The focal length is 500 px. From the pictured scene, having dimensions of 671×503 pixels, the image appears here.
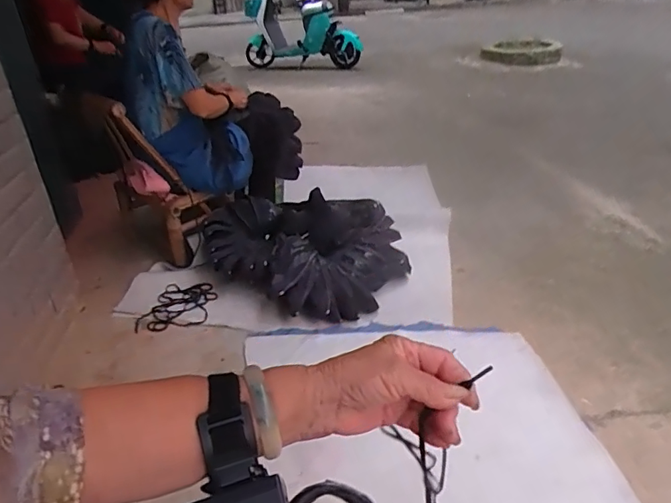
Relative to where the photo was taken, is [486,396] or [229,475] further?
[486,396]

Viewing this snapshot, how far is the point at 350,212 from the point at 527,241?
69.3 cm

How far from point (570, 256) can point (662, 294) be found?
28.9cm

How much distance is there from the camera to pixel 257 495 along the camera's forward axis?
1.101 feet

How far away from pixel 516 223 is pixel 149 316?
1541mm

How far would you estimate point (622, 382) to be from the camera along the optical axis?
51.25 inches

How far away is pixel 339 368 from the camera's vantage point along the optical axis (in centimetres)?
35.6

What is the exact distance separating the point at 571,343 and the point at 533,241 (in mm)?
481

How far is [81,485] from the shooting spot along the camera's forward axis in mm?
301

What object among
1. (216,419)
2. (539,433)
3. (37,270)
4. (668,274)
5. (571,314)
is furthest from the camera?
(668,274)

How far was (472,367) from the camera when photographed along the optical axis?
1.257m

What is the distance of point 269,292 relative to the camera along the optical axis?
4.832 ft

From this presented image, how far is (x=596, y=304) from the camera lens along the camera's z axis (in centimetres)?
156.3

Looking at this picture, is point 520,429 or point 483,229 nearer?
point 520,429

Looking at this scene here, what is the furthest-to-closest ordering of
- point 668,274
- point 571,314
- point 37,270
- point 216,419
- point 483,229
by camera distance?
point 483,229 → point 668,274 → point 571,314 → point 37,270 → point 216,419

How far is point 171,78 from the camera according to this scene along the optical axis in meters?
1.561

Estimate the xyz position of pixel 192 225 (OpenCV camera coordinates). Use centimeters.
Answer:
(-49.0, -8.7, 169.0)

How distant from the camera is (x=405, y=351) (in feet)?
1.253

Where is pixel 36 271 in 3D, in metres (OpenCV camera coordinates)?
(-0.792, 0.054, 1.297)

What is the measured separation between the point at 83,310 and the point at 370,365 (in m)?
1.393

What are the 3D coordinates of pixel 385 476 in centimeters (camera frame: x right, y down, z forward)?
(10.4, 47.5, 106.3)

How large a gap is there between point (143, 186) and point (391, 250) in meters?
0.849
